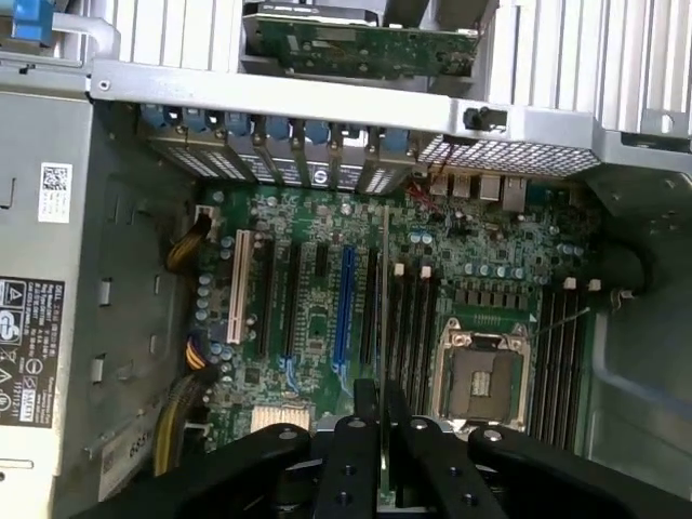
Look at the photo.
The distance between the lens and the point at (x=569, y=258) is three hundred forty-five millimetres.
In camera coordinates, the point at (x=151, y=136) has a depth of two hundred twenty-four millimetres.
Straight-line distance, the point at (x=151, y=136) to the CPU socket @ (x=477, y=374): two hundred eighty-five millimetres.
The point at (x=98, y=213) lies at a distance from the point at (x=385, y=29) of about two hundred eight millimetres.
In camera coordinates, the CPU socket @ (x=477, y=374) has a depth of three hundred forty millimetres.
Seen from the camera, the point at (x=683, y=328) lies at a depth of two hundred seventy-one millimetres.
From where the picture was taken, the point at (x=348, y=56) is about three hundred eleven millimetres away.
Looking through the camera, the point at (x=385, y=29) is about two hundred seventy-six millimetres away.
